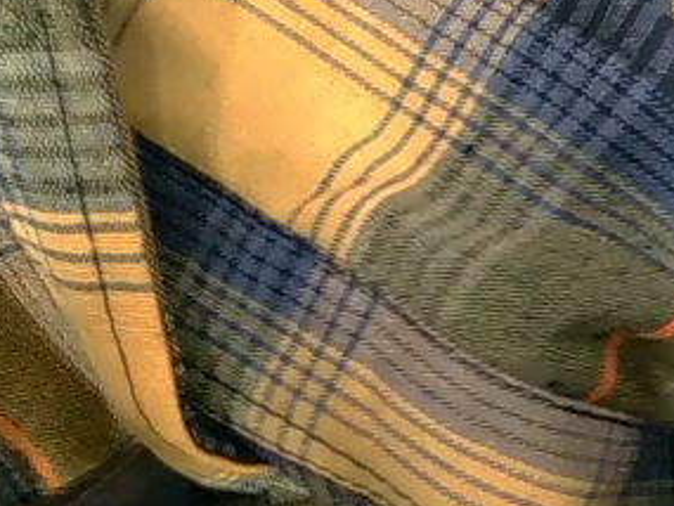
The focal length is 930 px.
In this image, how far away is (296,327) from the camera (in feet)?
0.418

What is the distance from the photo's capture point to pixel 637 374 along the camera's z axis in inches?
5.02

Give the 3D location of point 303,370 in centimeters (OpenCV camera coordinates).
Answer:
(-0.4, 1.6, 12.8)

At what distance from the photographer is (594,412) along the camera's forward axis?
0.427ft

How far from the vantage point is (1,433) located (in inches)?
5.45

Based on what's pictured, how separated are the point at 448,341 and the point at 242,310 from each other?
0.093ft

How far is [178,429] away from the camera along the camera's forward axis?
0.128 m

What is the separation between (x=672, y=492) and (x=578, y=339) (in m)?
0.036

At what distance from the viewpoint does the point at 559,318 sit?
0.123 metres

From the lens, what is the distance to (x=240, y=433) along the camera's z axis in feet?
0.438

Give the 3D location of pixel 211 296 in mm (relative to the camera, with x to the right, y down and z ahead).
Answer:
(-17, 6, 128)

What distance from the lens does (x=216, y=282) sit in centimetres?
12.7

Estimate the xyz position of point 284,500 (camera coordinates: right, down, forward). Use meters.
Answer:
(-0.008, 0.039, 0.145)

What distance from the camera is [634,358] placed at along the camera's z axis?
0.126 meters
